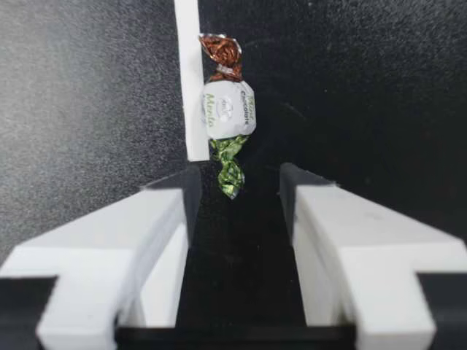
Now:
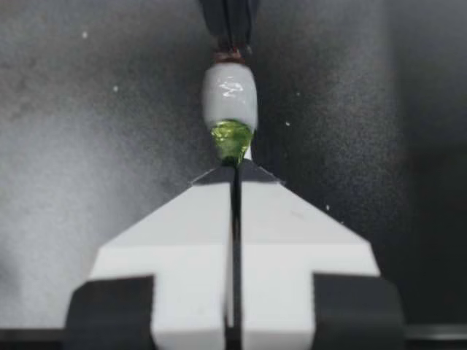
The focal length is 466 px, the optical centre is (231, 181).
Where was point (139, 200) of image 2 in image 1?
out of view
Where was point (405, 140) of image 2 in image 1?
out of view
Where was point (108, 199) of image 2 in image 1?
out of view
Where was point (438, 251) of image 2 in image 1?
out of view
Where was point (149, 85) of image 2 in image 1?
out of view
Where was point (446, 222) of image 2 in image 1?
out of view
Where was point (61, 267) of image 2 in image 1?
out of view
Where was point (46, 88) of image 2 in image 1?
out of view
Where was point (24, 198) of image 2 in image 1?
out of view
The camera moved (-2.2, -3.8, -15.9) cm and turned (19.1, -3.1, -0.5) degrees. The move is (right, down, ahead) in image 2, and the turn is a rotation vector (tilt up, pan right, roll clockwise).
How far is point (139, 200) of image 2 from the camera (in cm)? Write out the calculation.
In image 1: out of view, so can't triangulate
Depth: about 35.5 cm
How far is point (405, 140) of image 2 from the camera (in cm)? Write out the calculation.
In image 1: out of view, so can't triangulate
Depth: about 35.0 cm
